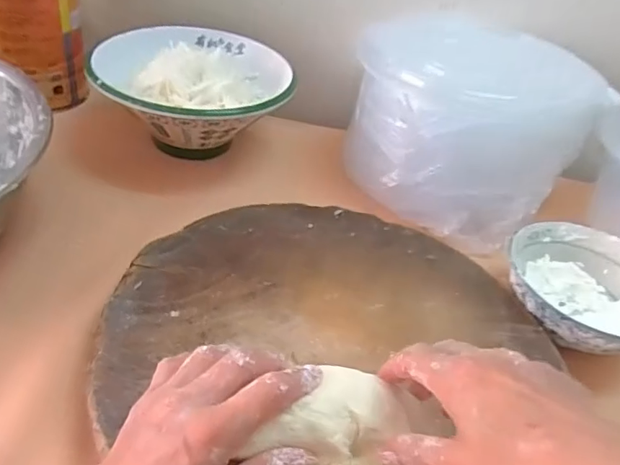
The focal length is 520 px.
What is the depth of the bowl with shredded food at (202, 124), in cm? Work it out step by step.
Edge pixels: (87, 80), (295, 80)
Real span ≈ 24.8 cm
Span in the image = 295 - 87 = 208 px
Distance from the camera = focal length · real span / span in the image = 520 · 24.8 / 208 = 62.0 cm
